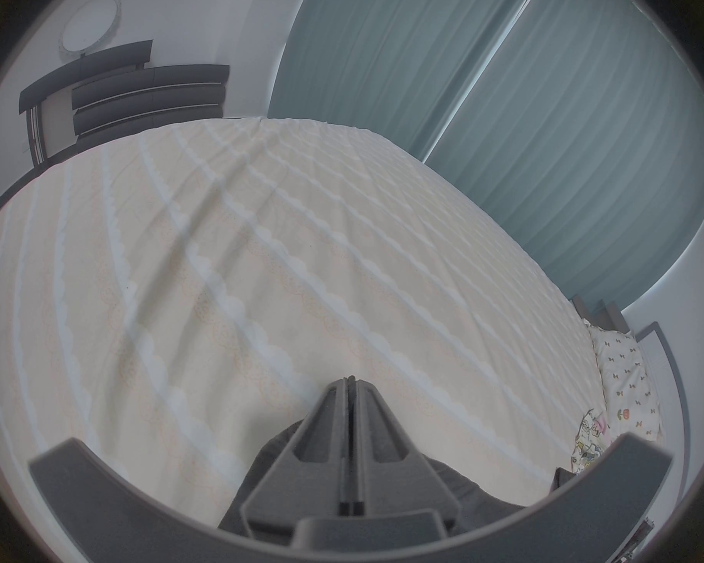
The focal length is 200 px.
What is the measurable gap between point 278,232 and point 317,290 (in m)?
0.086

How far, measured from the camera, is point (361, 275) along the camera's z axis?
0.758 feet

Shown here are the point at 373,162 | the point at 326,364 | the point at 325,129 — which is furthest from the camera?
the point at 325,129

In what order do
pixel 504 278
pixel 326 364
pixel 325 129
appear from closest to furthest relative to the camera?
pixel 326 364, pixel 504 278, pixel 325 129

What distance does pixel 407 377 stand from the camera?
175 millimetres

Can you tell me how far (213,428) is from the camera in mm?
94

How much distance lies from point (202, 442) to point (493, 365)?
1.067ft

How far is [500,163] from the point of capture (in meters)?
0.891

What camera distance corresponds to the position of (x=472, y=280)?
336 millimetres

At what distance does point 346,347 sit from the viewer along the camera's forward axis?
6.74 inches

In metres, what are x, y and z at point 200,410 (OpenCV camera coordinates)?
(-0.100, 0.085, 0.097)

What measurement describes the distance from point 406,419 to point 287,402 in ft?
0.334

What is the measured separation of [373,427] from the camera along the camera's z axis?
0.060 meters

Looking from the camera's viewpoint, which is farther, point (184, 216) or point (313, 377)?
point (184, 216)

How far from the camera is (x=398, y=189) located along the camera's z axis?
0.457 meters

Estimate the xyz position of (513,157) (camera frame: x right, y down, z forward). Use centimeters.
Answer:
(91.9, -70.5, 82.5)

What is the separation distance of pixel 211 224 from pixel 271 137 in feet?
1.100

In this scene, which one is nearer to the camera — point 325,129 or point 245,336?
point 245,336

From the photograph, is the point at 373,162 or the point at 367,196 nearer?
the point at 367,196

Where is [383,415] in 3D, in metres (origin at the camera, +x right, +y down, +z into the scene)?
(0.012, 0.051, 0.067)

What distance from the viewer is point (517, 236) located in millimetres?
1037

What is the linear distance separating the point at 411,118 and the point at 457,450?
1.486 metres

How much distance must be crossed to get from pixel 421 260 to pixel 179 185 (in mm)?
367
